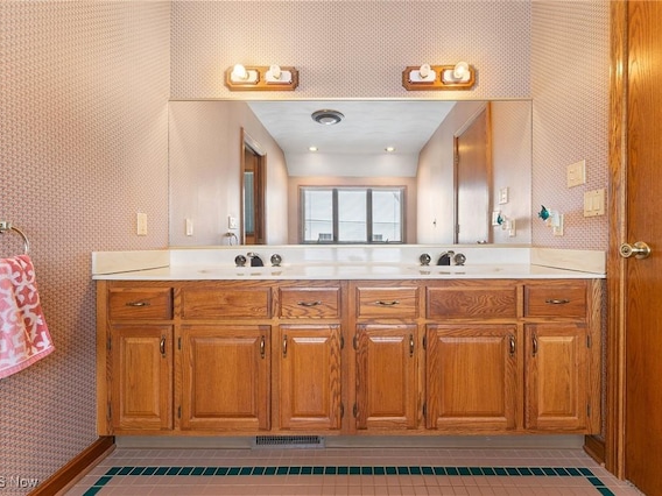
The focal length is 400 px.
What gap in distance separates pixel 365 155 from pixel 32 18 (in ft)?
5.09

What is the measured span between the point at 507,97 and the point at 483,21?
45cm

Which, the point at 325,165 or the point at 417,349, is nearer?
the point at 417,349

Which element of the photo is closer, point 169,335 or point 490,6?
point 169,335

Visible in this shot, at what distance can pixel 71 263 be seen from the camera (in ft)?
5.42

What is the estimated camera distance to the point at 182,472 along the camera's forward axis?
1726 mm

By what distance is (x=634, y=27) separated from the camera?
5.01 ft

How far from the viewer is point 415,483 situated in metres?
1.60

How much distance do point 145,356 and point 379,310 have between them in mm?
1026

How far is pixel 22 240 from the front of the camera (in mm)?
1404

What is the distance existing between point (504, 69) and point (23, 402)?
2.70 meters

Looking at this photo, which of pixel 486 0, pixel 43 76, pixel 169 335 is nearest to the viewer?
pixel 43 76

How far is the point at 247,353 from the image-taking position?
1748 mm

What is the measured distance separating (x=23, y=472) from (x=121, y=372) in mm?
445

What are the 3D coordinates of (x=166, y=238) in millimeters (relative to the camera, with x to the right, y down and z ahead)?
(-942, -57, 2354)

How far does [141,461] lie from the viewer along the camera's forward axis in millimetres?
1809

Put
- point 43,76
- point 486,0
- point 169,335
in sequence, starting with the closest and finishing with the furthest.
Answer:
point 43,76
point 169,335
point 486,0

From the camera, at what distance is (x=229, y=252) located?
7.77 feet

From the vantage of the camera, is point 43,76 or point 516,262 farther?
point 516,262

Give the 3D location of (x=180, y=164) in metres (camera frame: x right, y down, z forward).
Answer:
(-0.88, -0.49, 2.39)

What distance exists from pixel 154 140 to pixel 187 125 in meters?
0.23

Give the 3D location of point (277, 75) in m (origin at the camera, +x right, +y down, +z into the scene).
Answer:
(-0.29, -0.96, 2.26)

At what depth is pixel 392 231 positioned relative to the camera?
2330mm
